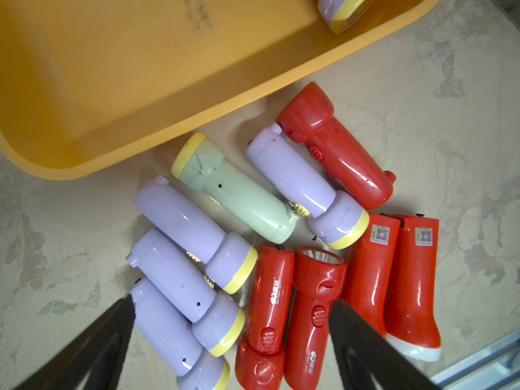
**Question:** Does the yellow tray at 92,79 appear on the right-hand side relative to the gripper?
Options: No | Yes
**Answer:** No

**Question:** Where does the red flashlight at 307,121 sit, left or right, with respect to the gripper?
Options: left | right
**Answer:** right

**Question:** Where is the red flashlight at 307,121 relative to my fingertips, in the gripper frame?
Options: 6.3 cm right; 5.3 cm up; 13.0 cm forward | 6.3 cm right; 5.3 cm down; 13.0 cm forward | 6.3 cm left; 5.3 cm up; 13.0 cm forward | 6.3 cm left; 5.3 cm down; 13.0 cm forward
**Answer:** 6.3 cm right; 5.3 cm up; 13.0 cm forward

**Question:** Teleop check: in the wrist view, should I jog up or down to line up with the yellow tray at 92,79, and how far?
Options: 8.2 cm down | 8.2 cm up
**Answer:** 8.2 cm up

